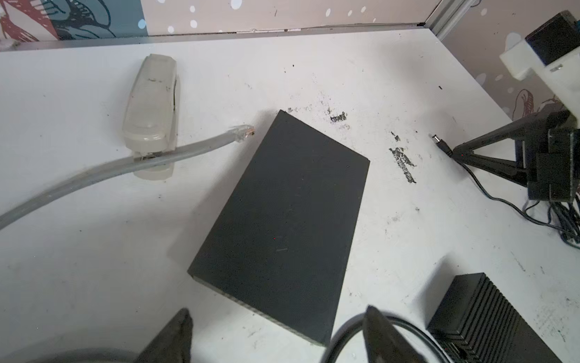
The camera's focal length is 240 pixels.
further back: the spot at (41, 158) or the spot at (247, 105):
The spot at (247, 105)
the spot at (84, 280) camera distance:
14.6 cm
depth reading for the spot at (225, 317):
16.4 cm
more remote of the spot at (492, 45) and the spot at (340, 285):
The spot at (492, 45)
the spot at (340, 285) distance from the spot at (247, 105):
18.9 cm
